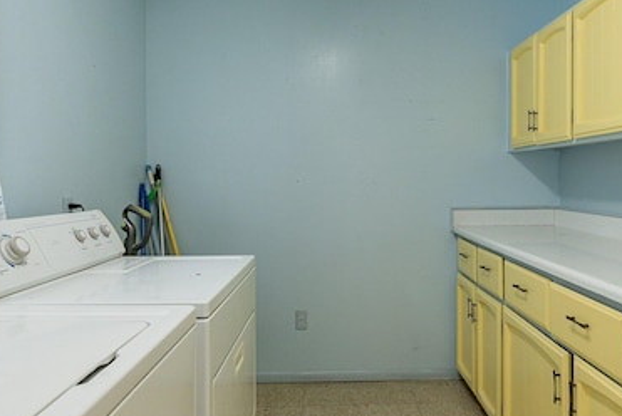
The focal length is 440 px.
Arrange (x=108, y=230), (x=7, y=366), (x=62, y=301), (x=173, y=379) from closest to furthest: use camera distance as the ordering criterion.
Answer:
(x=7, y=366), (x=173, y=379), (x=62, y=301), (x=108, y=230)

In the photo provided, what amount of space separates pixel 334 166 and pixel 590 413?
1742mm

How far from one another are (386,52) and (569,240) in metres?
1.44

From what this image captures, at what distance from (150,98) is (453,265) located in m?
2.14

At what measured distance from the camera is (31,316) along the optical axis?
3.36ft

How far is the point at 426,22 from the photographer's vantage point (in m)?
2.62

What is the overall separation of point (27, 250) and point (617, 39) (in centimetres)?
213

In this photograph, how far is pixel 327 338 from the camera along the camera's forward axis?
2766 mm

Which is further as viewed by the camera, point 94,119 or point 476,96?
point 476,96

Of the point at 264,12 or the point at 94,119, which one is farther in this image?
the point at 264,12

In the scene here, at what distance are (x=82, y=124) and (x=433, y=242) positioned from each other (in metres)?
2.01

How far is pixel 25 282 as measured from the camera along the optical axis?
1.29m

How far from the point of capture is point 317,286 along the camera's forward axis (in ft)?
9.06

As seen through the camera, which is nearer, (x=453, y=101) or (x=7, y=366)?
(x=7, y=366)

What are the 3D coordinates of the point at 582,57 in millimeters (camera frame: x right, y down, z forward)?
(1141, -635, 1833)

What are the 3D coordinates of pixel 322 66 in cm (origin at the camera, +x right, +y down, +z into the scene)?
(7, -87, 267)

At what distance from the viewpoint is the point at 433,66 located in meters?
2.64

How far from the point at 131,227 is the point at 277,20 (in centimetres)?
149

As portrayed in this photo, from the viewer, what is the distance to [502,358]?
2009 mm

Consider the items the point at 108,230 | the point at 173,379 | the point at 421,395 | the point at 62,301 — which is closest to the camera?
the point at 173,379

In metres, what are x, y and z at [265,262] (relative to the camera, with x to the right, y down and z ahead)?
(-0.28, 0.33, 2.77)

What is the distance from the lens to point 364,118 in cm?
268

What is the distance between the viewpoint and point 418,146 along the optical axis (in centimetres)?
267
